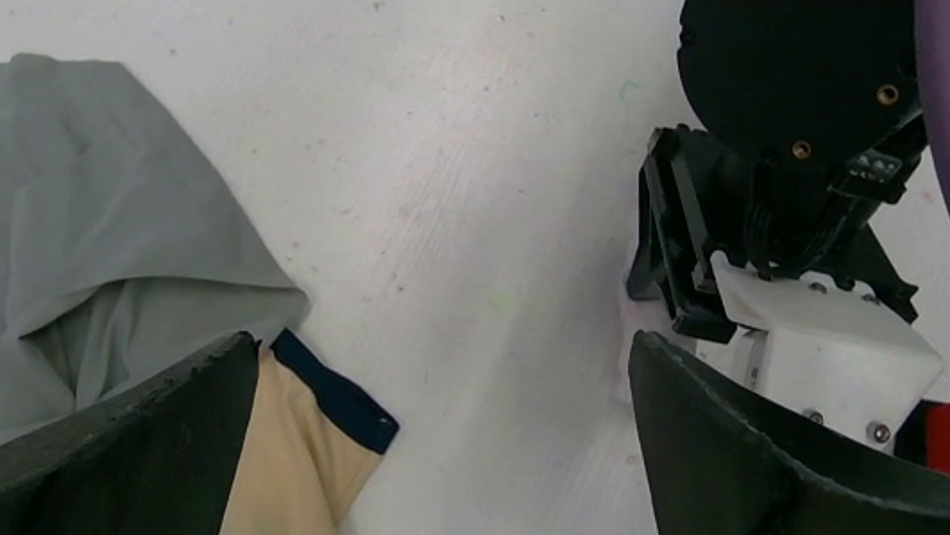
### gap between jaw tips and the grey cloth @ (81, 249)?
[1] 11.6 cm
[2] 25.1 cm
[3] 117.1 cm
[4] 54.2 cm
[2] 25.1 cm

